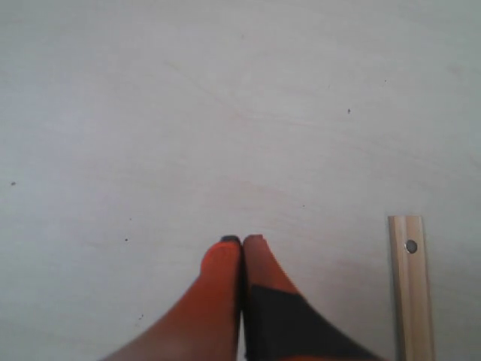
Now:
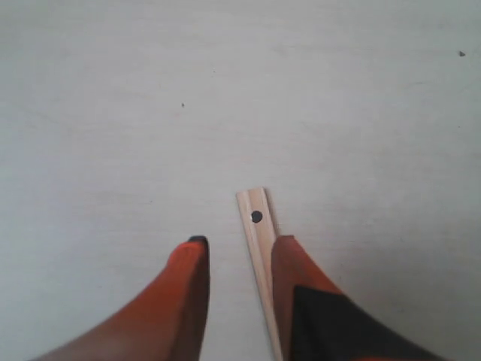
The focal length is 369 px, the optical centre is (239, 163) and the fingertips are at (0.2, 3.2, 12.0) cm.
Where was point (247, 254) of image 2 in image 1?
[390, 283]
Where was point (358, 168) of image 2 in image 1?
out of view
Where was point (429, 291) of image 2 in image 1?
out of view
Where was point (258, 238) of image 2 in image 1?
[409, 269]
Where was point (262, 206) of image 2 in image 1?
[418, 236]
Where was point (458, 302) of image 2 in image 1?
out of view
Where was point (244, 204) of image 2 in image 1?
[399, 230]
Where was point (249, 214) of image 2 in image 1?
[404, 242]
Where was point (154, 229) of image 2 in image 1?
[303, 235]
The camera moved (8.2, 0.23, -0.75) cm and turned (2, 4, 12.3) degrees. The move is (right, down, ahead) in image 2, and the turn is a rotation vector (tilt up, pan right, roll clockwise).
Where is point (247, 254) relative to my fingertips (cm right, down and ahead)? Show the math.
Same point in image 1: (390, 283)
Lens distortion: small
With the camera's turn undone = (390, 283) rotated by (-2, -4, -12.3) degrees = (385, 262)
Disparity in x = 385 − 247 = 138 px
Pixels from centre = 385 − 239 = 146 px
Depth = (focal length × move right − pixels from centre × move ahead) / disparity = (369 × 8.2 − 146 × (-0.75)) / 138 = (3025.8 − (-109.5)) / 138 = 3135.3 / 138 = 22.7 cm
Right of the camera = (x − centre x) × depth / focal length = (247 − 239) × 22.7 / 369 = 0.5 cm
Down from the camera = (y − centre y) × depth / focal length = (254 − 163) × 22.7 / 369 = 5.6 cm
From the fingertips = (right, down, depth) − fingertips = (0.5, 5.6, 22.7) − (0.2, 3.2, 12.0) = (0.3, 2.4, 10.7) cm
Would the fingertips close on that exact spot? no
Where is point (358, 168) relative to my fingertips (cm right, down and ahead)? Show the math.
Same point in image 1: out of view, so can't triangulate
Estimated depth ≈ 25.7 cm
Right of the camera = (x − centre x) × depth / focal length = (358 − 239) × 25.7 / 369 = 8.3 cm
Down from the camera = (y − centre y) × depth / focal length = (168 − 163) × 25.7 / 369 = 0.3 cm
From the fingertips = (right, down, depth) − fingertips = (8.3, 0.3, 25.7) − (0.2, 3.2, 12.0) = (8.1, -2.9, 13.7) cm
Would the fingertips close on that exact spot? no
